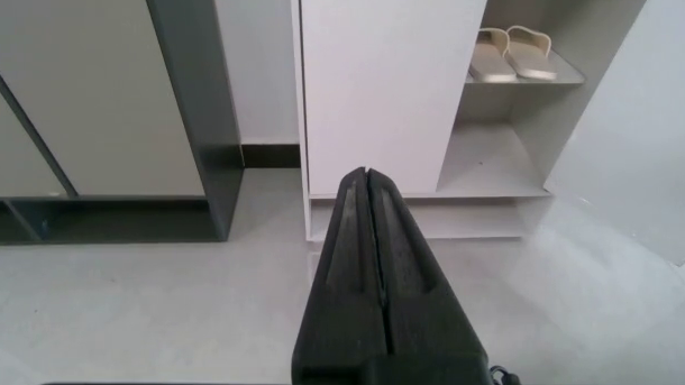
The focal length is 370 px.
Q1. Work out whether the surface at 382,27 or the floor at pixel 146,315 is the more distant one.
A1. Ranking the surface at 382,27 and the floor at pixel 146,315 by depth, the farther comes out as the floor at pixel 146,315.

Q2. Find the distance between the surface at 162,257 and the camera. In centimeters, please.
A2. From the viewpoint of this photo, the surface at 162,257 is 72.1 cm away.

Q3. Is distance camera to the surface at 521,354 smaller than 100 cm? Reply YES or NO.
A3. YES

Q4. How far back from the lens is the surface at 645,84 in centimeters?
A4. In camera coordinates, the surface at 645,84 has a depth of 51.6 cm.

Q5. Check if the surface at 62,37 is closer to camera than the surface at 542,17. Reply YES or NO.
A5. YES

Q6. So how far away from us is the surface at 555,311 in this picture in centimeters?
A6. Measured from the camera, the surface at 555,311 is 68.7 cm away.

